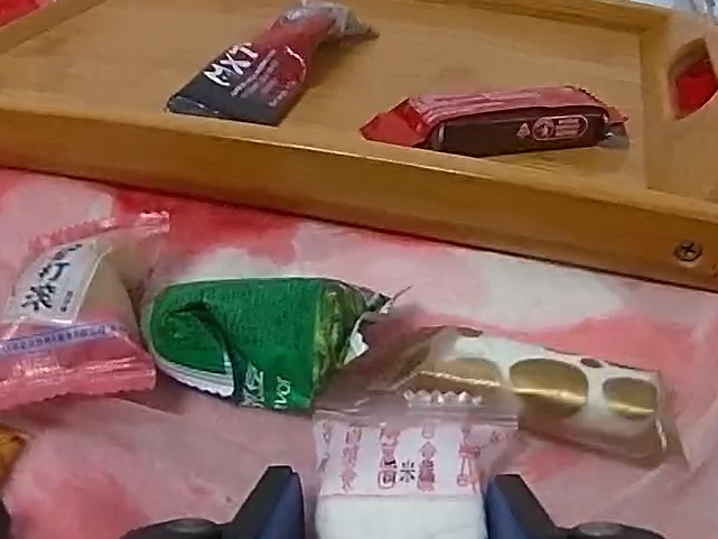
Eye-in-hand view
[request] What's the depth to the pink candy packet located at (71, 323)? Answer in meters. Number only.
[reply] 0.183
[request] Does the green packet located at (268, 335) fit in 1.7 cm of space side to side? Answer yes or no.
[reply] no
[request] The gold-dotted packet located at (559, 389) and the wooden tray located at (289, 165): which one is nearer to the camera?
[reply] gold-dotted packet
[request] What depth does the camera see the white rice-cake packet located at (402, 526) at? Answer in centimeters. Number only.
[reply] 13.0
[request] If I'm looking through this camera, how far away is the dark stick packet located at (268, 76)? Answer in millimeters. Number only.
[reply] 303
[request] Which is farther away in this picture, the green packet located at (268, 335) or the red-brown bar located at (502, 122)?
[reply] red-brown bar
